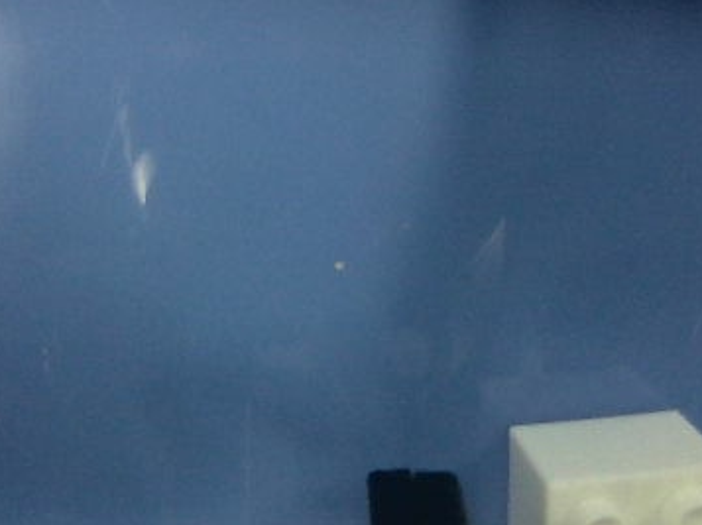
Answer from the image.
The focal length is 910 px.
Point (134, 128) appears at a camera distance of 14.2 centimetres.
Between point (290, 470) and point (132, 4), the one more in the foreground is point (132, 4).
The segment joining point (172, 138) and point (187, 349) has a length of 3.6 centimetres.
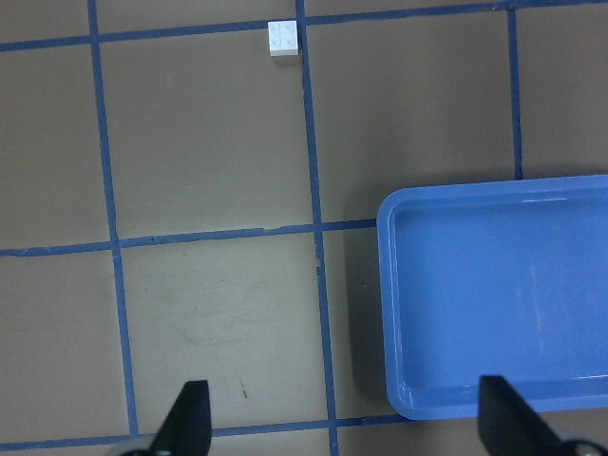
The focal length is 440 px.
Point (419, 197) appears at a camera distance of 48.9 centimetres.
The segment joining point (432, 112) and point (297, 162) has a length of 16.9 centimetres.
